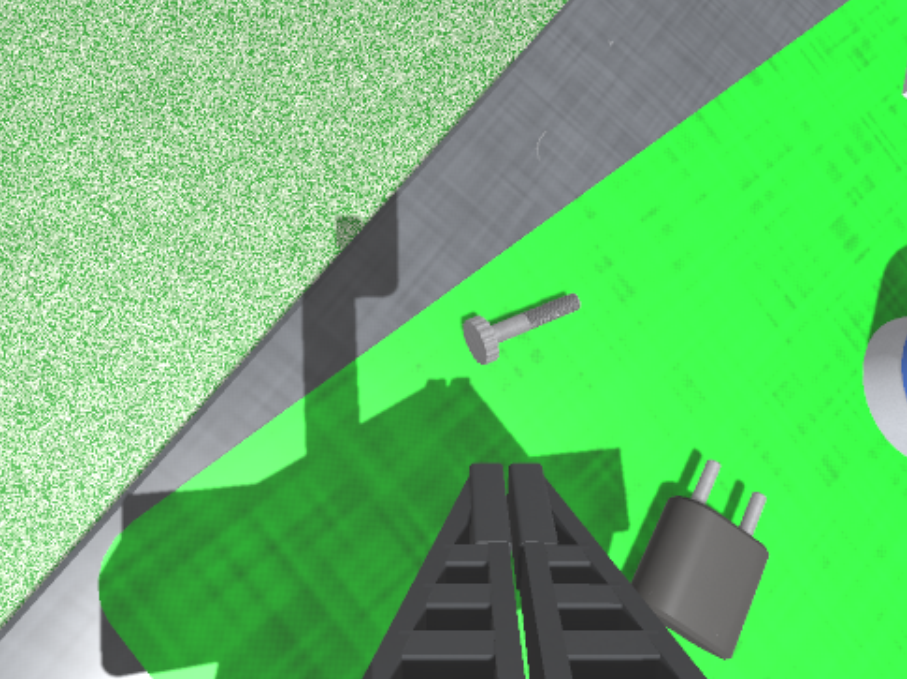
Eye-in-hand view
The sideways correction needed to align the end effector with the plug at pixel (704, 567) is 2.4 in to the right.
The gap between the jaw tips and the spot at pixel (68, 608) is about 4.4 in.
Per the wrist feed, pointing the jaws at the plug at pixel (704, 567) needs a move down.
